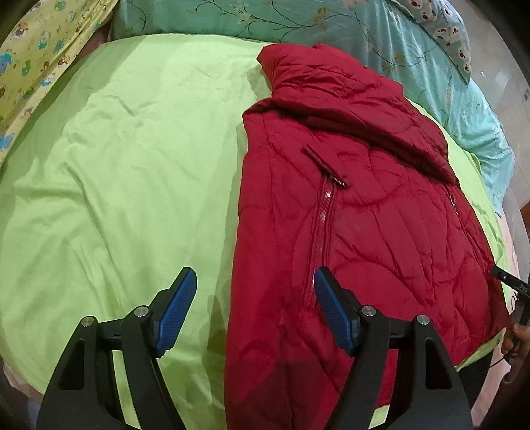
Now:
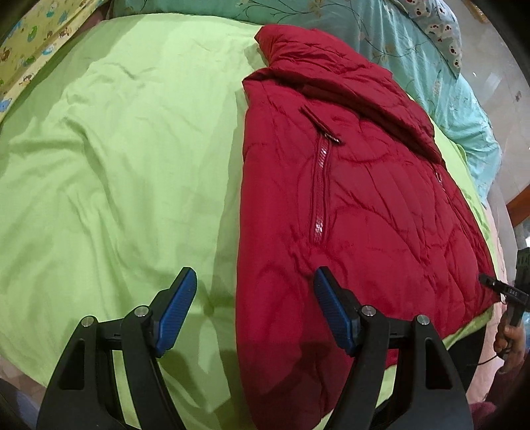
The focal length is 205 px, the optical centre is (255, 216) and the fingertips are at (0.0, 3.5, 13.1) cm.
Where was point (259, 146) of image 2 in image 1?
[252, 209]
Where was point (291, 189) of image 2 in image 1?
[286, 253]
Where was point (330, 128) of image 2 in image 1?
[334, 169]
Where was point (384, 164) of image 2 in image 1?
[393, 202]
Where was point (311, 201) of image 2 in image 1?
[308, 262]
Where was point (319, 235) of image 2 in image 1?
[313, 299]
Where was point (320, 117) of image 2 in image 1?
[324, 157]
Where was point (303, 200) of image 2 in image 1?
[298, 264]
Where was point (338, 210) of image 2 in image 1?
[336, 268]
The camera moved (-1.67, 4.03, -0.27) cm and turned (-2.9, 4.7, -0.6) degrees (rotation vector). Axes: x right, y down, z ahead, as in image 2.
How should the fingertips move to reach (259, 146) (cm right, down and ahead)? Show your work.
Match in image 1: (252, 209)
Lens distortion: too large to triangulate
Depth by eye ≈ 15.2 cm
Right of the camera ≈ 0.3 cm
Down from the camera ≈ -5.5 cm
From the fingertips = (right, down, depth) − fingertips = (0.3, -5.5, 15.2) − (0.0, 3.5, 13.1) = (0.3, -9.0, 2.1) cm
Is that point where the fingertips would close? no
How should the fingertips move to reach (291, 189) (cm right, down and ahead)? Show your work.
Match in image 1: (286, 253)
Lens distortion: small
With the camera's turn undone = (286, 253) rotated by (2.9, -4.7, 0.6) degrees = (268, 242)
Disparity in y = 242 − 189 = 53 px
Pixels from centre = 242 − 216 = 26 px
Depth = (focal length × move down − pixels from centre × move ahead) ÷ disparity = (205 × 4.03 − 26 × (-0.27)) ÷ 53 = (826.15 − (-7.02)) ÷ 53 = 833.17 ÷ 53 = 15.7 cm
Right of the camera = (x − centre x) × depth ÷ focal length = (291 − 255) × 15.7 ÷ 205 = 2.8 cm
Down from the camera = (y − centre y) × depth ÷ focal length = (189 − 216) × 15.7 ÷ 205 = -2.1 cm
From the fingertips = (right, down, depth) − fingertips = (2.8, -2.1, 15.7) − (0.0, 3.5, 13.1) = (2.8, -5.6, 2.6) cm
Is that point where the fingertips would close? no
